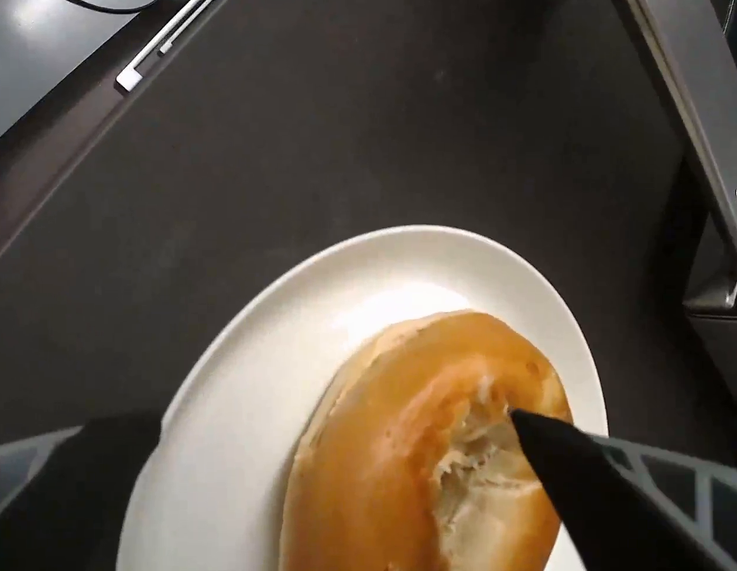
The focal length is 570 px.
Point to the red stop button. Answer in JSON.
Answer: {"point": null}
Find the bagel and give the pixel. Answer in JSON.
Answer: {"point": [394, 517]}
